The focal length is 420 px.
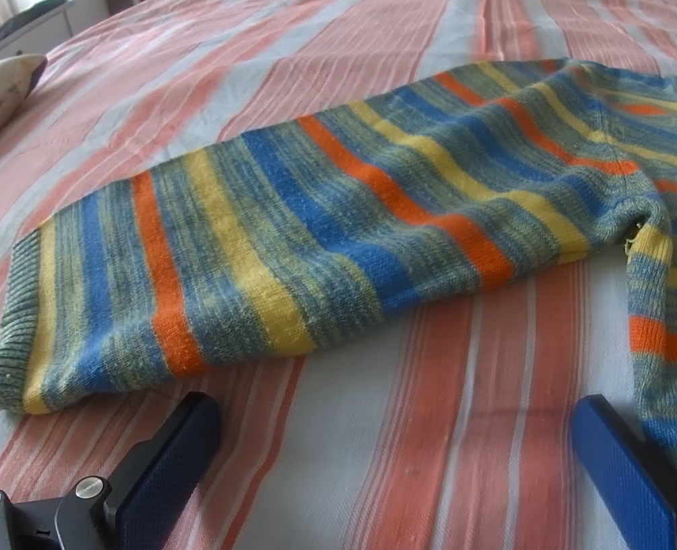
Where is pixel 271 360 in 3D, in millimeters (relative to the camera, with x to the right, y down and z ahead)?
(-18, 22, 107)

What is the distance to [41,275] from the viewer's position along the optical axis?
141 millimetres

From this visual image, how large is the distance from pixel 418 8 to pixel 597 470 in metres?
0.369

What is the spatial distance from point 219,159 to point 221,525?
5.55 inches

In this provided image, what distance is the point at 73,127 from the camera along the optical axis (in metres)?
0.236

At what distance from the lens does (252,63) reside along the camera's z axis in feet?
0.799

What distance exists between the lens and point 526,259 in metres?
0.113

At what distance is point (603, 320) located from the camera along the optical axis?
100 millimetres

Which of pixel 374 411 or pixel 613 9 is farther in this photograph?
pixel 613 9

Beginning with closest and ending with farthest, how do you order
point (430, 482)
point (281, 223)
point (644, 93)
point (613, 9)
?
point (430, 482) < point (281, 223) < point (644, 93) < point (613, 9)

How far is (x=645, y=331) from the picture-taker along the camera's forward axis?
0.295ft

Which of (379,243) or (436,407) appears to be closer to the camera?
(436,407)

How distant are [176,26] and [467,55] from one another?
0.340 meters

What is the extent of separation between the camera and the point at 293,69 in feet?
0.746

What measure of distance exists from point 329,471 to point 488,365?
47 millimetres

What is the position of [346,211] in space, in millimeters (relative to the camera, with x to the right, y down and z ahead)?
(2, -21, 137)

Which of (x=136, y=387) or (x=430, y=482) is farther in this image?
(x=136, y=387)

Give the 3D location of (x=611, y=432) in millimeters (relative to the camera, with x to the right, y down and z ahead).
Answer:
(57, 34, 70)

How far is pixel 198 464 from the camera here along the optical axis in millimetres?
87

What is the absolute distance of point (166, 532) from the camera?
7.0 cm

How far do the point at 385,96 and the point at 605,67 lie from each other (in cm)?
16.6

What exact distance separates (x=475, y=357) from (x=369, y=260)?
3.8 centimetres

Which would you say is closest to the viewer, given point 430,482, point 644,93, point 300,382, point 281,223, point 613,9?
point 430,482
